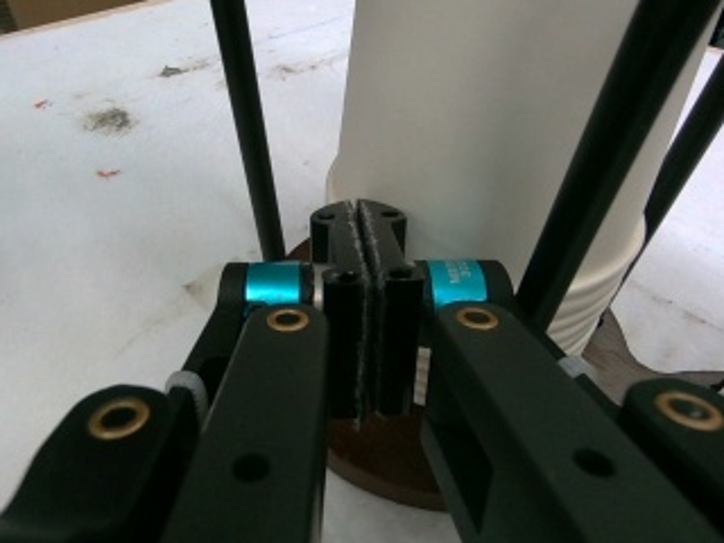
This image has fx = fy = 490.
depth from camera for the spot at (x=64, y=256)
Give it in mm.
180mm
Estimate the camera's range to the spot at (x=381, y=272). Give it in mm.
77mm
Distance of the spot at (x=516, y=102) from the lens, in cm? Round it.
8cm
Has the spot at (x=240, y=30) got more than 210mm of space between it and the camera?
no
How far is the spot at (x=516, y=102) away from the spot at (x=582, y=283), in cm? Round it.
4cm
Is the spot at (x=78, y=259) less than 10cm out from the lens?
no
